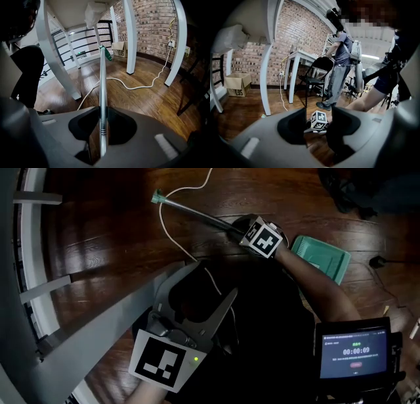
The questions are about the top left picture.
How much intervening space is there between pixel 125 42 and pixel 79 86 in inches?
36.26

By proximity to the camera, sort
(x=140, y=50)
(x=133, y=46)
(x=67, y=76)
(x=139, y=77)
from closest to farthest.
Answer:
(x=67, y=76)
(x=133, y=46)
(x=139, y=77)
(x=140, y=50)

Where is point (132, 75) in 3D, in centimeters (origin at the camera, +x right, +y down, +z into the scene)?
(25.0, -6.3, 39.9)

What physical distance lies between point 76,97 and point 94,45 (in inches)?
52.76

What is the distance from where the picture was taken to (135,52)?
0.306 metres

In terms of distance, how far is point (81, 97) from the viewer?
1.049 ft

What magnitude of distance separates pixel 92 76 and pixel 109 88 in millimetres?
255

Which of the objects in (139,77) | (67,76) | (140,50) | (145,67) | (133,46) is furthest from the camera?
(140,50)

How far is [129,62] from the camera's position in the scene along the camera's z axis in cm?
36.2

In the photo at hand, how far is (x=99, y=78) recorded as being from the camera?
18.10 inches

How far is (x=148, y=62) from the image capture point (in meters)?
0.552

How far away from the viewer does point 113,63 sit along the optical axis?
69.6 cm

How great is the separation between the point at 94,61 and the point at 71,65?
562mm

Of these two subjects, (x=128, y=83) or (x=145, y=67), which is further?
(x=145, y=67)

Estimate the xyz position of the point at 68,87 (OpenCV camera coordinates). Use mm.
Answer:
(-200, 27, 235)

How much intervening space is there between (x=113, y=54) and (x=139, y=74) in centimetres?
106.2

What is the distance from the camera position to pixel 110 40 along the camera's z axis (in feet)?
3.481

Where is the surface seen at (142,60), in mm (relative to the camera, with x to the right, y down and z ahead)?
(606, -346, 625)

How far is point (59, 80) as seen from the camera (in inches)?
7.67

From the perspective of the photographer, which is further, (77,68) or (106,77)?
(77,68)

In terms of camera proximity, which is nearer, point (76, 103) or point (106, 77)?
point (76, 103)

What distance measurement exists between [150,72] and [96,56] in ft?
3.609

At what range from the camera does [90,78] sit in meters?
0.493
